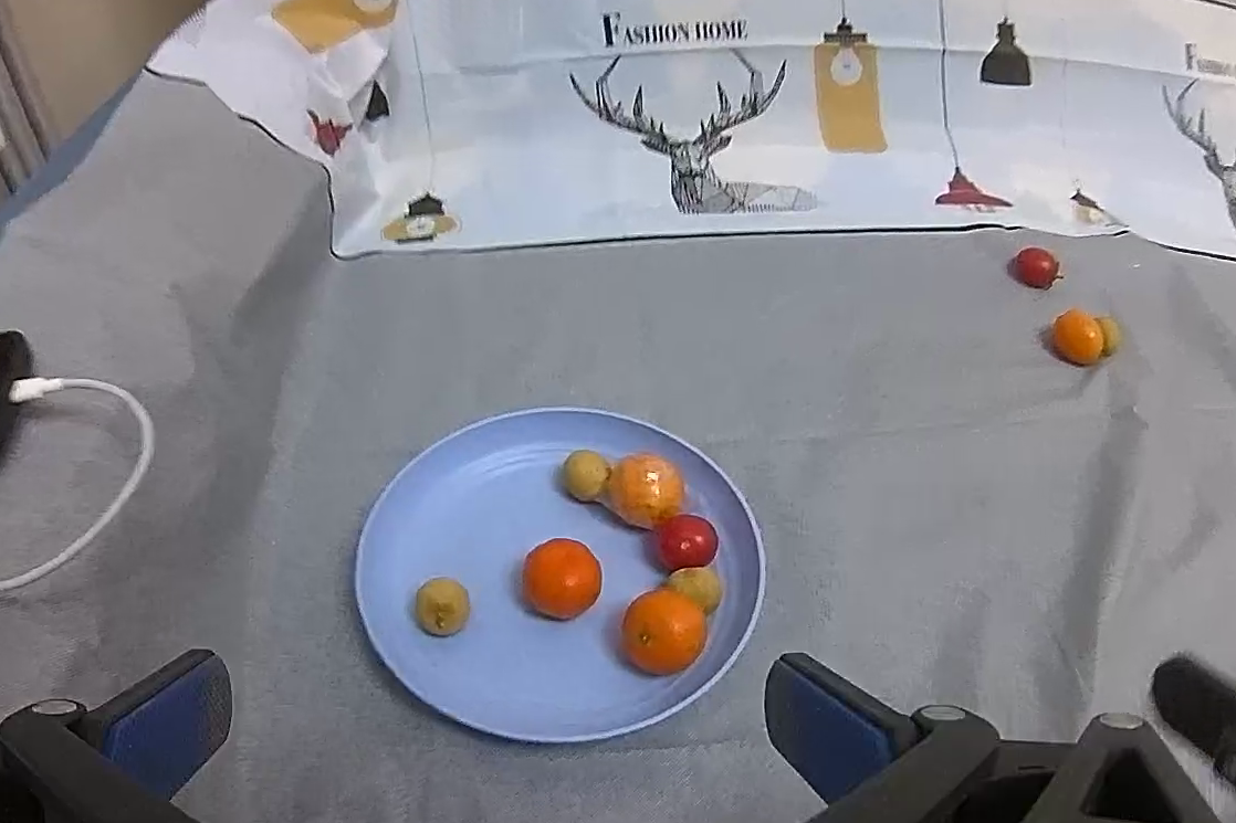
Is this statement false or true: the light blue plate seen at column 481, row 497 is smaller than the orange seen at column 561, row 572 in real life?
false

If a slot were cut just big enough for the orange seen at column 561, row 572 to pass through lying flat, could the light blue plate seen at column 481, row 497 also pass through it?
no

